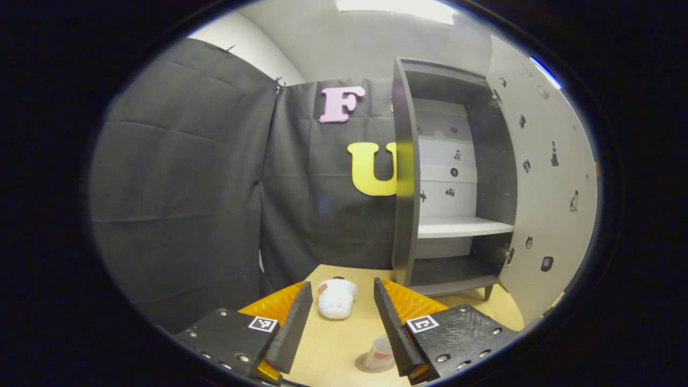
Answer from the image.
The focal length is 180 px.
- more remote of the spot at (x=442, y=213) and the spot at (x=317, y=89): The spot at (x=317, y=89).
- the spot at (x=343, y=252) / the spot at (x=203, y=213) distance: 77.0 centimetres.
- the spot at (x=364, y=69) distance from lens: 191.2 centimetres.
